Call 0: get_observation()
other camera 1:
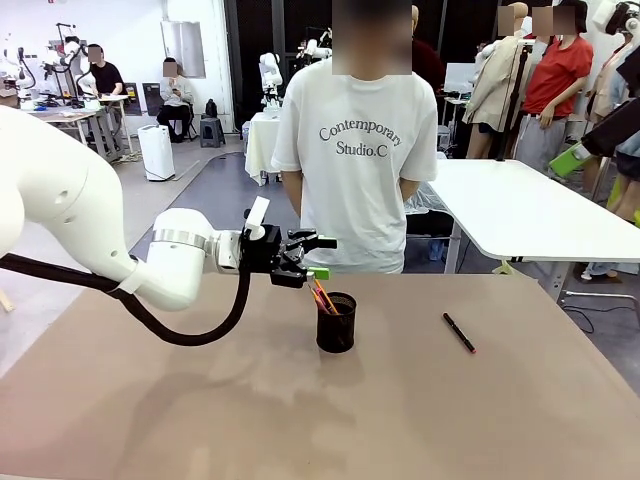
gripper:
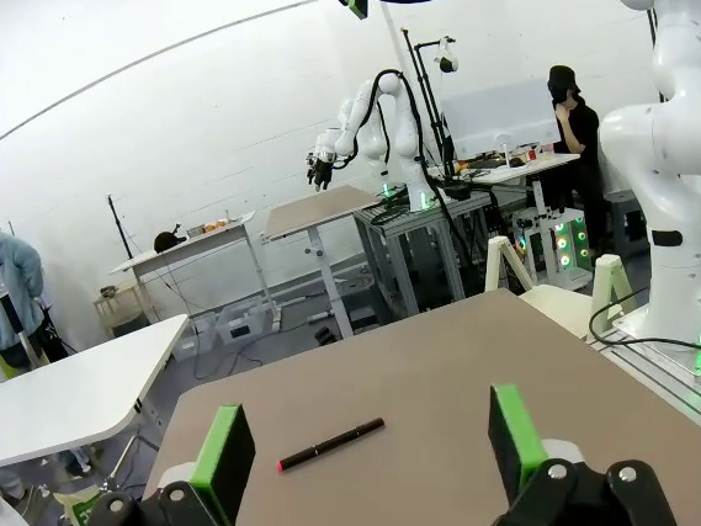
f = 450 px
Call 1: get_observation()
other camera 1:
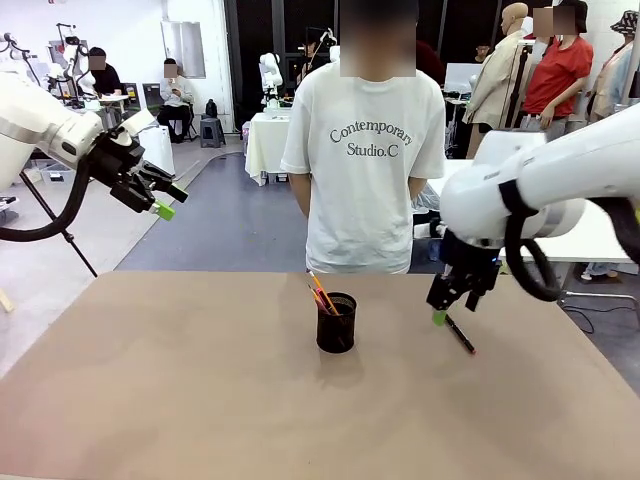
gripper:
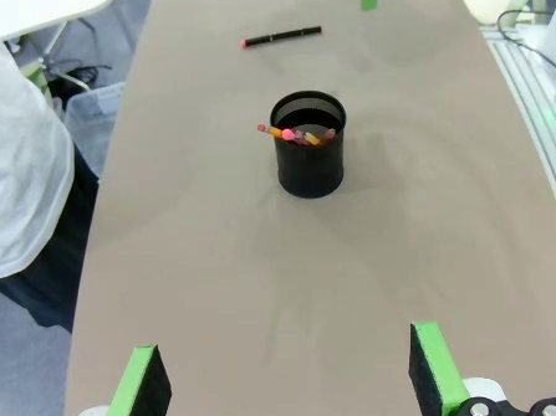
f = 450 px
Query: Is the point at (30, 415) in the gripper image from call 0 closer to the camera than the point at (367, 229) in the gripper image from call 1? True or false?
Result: false
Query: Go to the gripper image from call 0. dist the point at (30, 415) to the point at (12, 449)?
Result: 16 cm
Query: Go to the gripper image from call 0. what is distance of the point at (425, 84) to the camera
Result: 270 cm
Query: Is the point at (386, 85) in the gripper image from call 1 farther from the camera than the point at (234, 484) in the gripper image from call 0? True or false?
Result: true
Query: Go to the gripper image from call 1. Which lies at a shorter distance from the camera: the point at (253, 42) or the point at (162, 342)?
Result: the point at (162, 342)
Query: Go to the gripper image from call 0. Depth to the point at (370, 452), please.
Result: 46 cm
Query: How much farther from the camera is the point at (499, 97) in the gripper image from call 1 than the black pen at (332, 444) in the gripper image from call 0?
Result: 12 cm
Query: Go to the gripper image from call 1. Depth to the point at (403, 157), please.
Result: 56 cm
